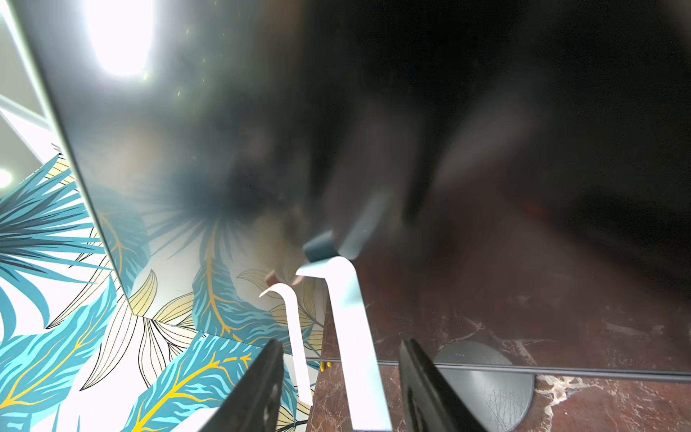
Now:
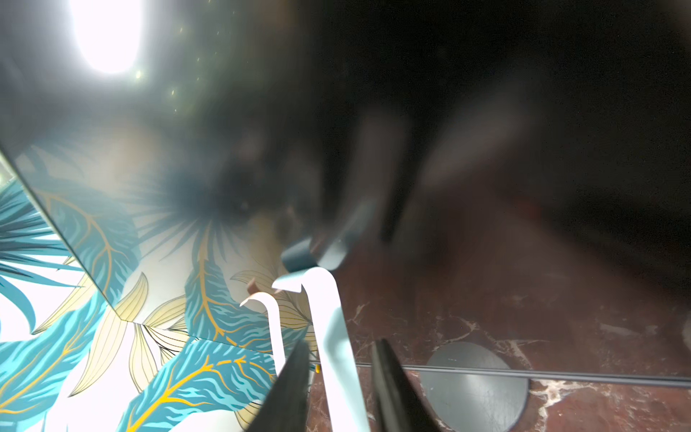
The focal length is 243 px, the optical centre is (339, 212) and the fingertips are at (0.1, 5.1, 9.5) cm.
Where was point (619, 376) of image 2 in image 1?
[625, 371]
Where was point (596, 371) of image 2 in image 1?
[602, 367]
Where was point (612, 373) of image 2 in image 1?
[617, 369]
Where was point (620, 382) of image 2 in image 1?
[626, 377]
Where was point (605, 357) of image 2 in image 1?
[611, 356]
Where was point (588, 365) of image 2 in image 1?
[594, 363]
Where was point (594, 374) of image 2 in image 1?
[599, 369]
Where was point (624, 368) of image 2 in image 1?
[630, 367]
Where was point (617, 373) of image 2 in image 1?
[623, 369]
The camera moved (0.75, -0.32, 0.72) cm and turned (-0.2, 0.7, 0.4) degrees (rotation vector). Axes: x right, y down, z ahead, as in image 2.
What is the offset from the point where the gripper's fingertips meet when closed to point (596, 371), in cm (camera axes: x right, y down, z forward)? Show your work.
In image 1: (602, 367)
Lens distortion: small
With the camera's turn undone = (602, 367) rotated by (0.2, -0.7, -0.4) degrees = (596, 362)
Disparity in y = 362 - 371 = -9 px, too small to triangulate
Depth ≈ 18.1 cm
Right of the camera ≈ 19.2 cm
Down from the camera ≈ 11.1 cm
From the fingertips = (right, down, depth) - fingertips = (19.2, 11.1, 18.1) - (0.1, 5.1, 9.5) = (19.1, 6.0, 8.6) cm
If I closed now, would that point be between the fingertips? no
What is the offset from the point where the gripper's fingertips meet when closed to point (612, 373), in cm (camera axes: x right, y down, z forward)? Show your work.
In image 1: (617, 369)
Lens distortion: small
With the camera's turn undone = (617, 369) rotated by (0.2, -0.7, -0.4) degrees = (611, 364)
Disparity in y = 364 - 373 = -9 px, too small to triangulate
Depth ≈ 17.8 cm
Right of the camera ≈ 20.1 cm
Down from the camera ≈ 11.1 cm
From the fingertips = (right, down, depth) - fingertips = (20.1, 11.1, 17.8) - (0.1, 5.1, 9.5) = (20.0, 6.0, 8.3) cm
If I closed now, would that point be between the fingertips? no
